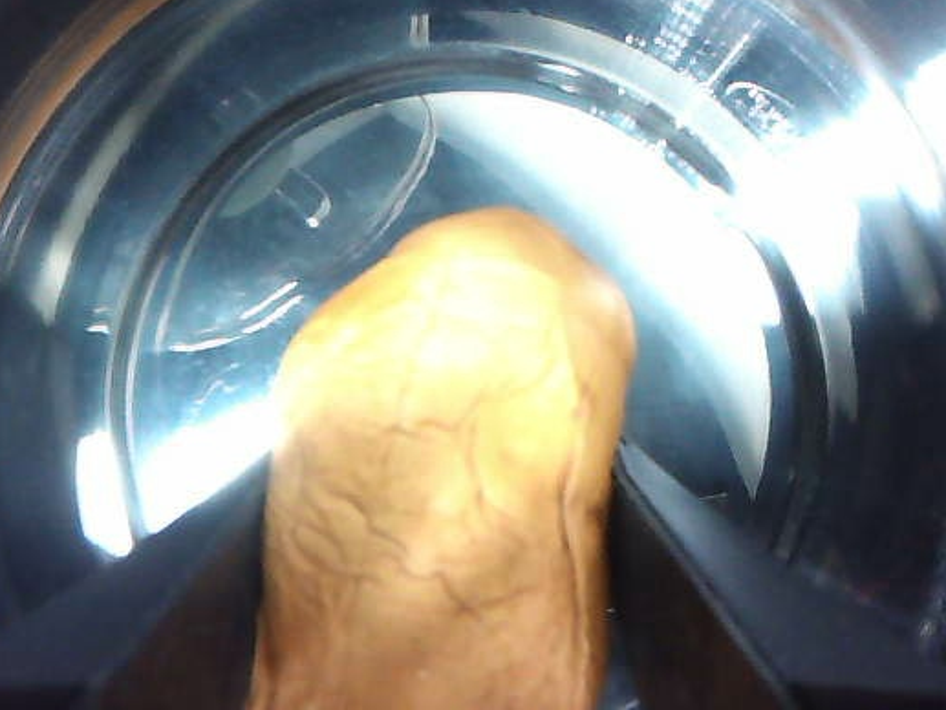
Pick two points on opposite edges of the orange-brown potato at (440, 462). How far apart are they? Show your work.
True span ≈ 4.2 cm
Edges: (272, 450), (610, 476)
Span in pixels = sqrt((610 - 272)^2 + (476 - 450)^2) = 339 px
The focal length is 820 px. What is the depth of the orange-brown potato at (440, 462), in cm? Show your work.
Distance from the camera = focal length * true span / span in pixels = 820 * 4.2 / 339 = 10.2 cm
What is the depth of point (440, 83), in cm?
16.5
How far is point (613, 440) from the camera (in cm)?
10.5
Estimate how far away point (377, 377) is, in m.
0.097
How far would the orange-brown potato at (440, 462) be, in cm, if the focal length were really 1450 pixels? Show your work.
Distance from the camera = focal length * true span / span in pixels = 1450 * 4.2 / 339 = 18.0 cm
